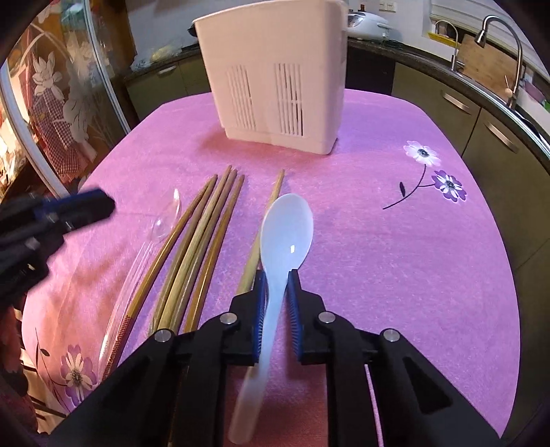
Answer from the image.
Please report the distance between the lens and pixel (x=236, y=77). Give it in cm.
Approx. 16.7cm.
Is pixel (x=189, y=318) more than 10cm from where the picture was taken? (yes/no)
Yes.
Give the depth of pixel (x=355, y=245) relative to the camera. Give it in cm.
Approx. 14.5cm.
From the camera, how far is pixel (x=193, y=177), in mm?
Approx. 207mm.
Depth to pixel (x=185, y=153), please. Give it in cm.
Approx. 23.9cm.
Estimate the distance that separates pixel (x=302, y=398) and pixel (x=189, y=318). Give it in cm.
Approx. 8.6cm.
